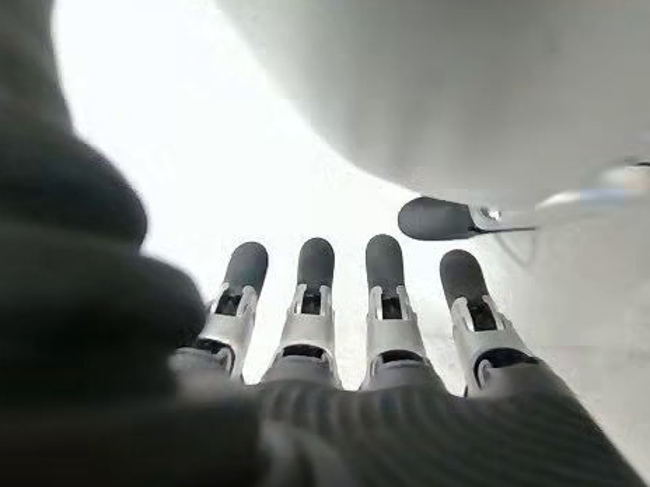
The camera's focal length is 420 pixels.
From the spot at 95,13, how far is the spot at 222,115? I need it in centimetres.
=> Best guess: 21.9 cm.
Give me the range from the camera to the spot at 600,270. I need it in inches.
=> I'd estimate 22.9 in.
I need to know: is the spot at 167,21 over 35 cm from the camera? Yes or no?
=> Yes.
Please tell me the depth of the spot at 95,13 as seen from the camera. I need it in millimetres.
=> Roughly 611 mm from the viewpoint.
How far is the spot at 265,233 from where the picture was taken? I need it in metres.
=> Looks like 0.763 m.
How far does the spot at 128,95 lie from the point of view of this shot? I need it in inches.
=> About 26.7 in.
